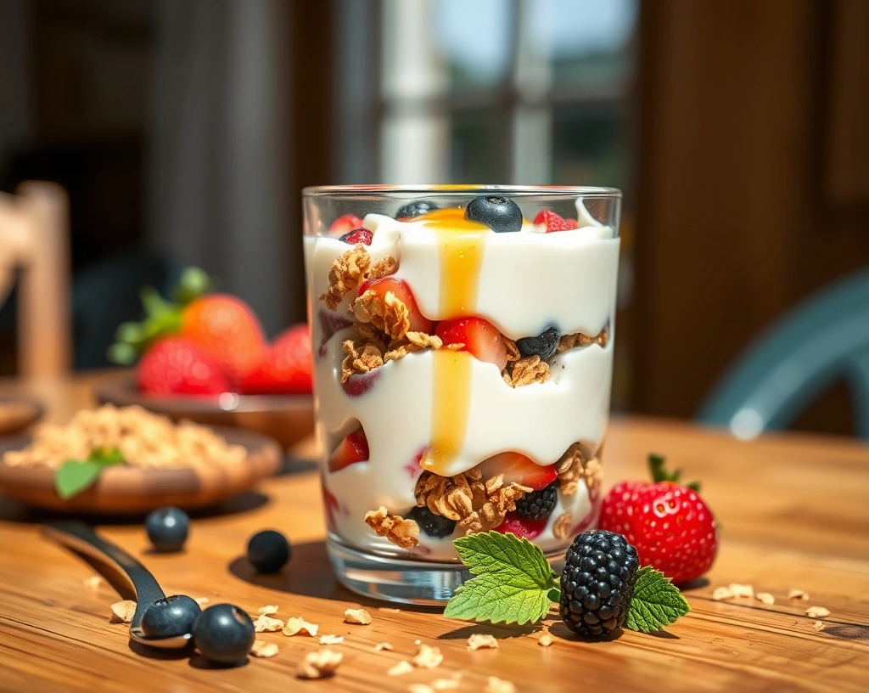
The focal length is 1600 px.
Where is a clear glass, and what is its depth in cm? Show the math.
Pixel: (459, 373)
Opposite edges: (421, 603), (486, 188)
Size in pixels = √((486 − 421)² + (603 − 188)²) = 420 px
True size ≈ 9.6 cm
Depth = focal length × true size / size in pixels = 1600 × 9.6 / 420 = 36.6 cm
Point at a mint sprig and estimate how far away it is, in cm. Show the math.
Pixel: (538, 587)
Opposite edges: (462, 560), (689, 608)
Size in pixels = √((689 − 462)² + (608 − 560)²) = 232 px
True size ≈ 5.2 cm
Depth = focal length × true size / size in pixels = 1600 × 5.2 / 232 = 35.9 cm
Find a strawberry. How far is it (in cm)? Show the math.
Pixel: (664, 523)
Opposite edges: (619, 483), (711, 566)
Size in pixels = √((711 − 619)² + (566 − 483)²) = 124 px
True size ≈ 3.0 cm
Depth = focal length × true size / size in pixels = 1600 × 3.0 / 124 = 38.7 cm
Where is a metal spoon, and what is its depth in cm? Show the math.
Pixel: (124, 566)
Opposite edges: (65, 520), (183, 645)
Size in pixels = √((183 − 65)² + (645 − 520)²) = 172 px
True size ≈ 4.4 cm
Depth = focal length × true size / size in pixels = 1600 × 4.4 / 172 = 40.9 cm
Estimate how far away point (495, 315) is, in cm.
36.1
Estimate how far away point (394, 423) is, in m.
0.37
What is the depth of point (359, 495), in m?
0.38
